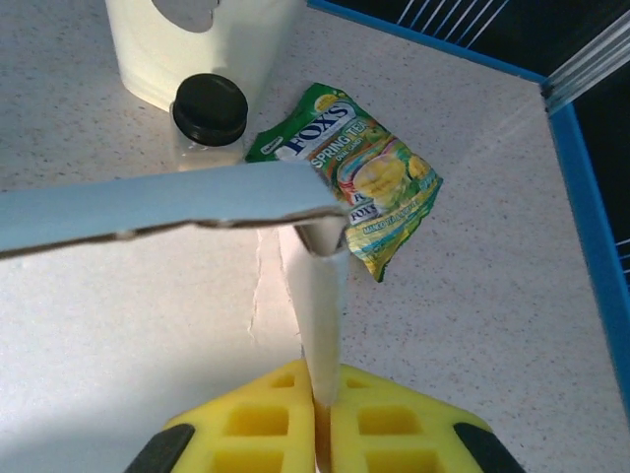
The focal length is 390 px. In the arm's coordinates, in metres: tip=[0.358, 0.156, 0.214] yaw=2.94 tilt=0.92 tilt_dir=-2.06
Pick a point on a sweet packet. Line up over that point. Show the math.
Sweet packet: pixel (379, 187)
Going straight down, the gripper lands at: (221, 398)
Error right in the picture ≈ 0.111 m
Error up in the picture ≈ 0.165 m
Picture right, in the arm's axes = (cos(yaw), sin(yaw)) = (cos(2.94), sin(2.94)) = (-0.980, 0.200)
Picture up, in the arm's axes = (-sin(yaw), cos(yaw)) = (-0.200, -0.980)
Move = error right × picture right + error up × picture up = 0.111 × (-0.980, 0.200) + 0.165 × (-0.200, -0.980) = (-0.142, -0.140) m
Target = tip + move = (0.358, 0.156) + (-0.142, -0.140) = (0.216, 0.016) m
Length of the move = √((-0.142)² + (-0.140)²) = 0.199 m
Already lined up (within 0.02 m)? 0.199 ≥ 0.02, so no
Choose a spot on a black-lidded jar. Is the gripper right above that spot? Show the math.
Black-lidded jar: pixel (209, 113)
Going straight down, the gripper lands at: (221, 398)
Error right in the picture ≈ -0.034 m
Error up in the picture ≈ 0.149 m
Picture right, in the arm's axes = (cos(yaw), sin(yaw)) = (cos(2.94), sin(2.94)) = (-0.980, 0.200)
Picture up, in the arm's axes = (-sin(yaw), cos(yaw)) = (-0.200, -0.980)
Move = error right × picture right + error up × picture up = -0.034 × (-0.980, 0.200) + 0.149 × (-0.200, -0.980) = (0.004, -0.153) m
Target = tip + move = (0.358, 0.156) + (0.004, -0.153) = (0.362, 0.003) m
Length of the move = √(0.004² + (-0.153)²) = 0.153 m
Lined up (within 0.02 m)? 0.153 ≥ 0.02, so no
